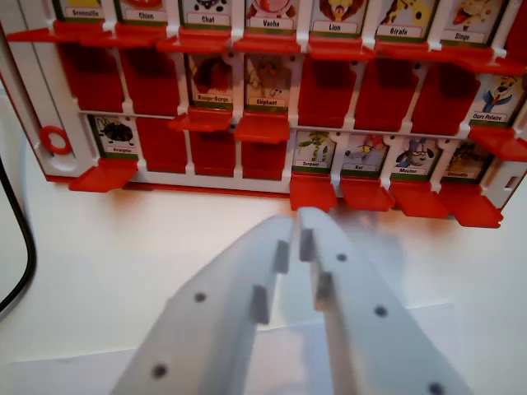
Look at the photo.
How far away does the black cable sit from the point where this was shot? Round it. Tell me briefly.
About 0.19 meters.
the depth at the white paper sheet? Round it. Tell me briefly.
Depth: 0.18 meters.
